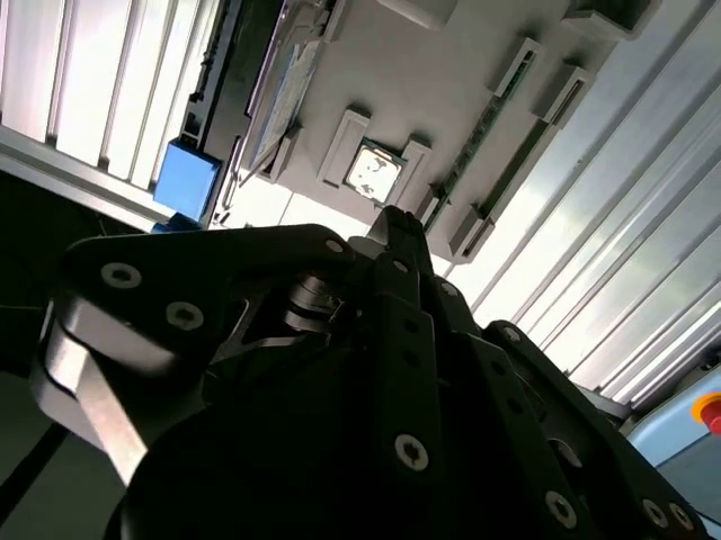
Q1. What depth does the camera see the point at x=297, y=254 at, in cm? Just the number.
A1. 10.4

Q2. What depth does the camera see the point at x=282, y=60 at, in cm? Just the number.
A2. 17.4

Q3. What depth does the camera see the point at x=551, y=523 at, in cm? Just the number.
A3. 6.2

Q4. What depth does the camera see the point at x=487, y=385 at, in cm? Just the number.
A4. 8.7

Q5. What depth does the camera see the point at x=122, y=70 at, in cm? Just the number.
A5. 30.5

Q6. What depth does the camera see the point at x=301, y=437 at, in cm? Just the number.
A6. 6.9

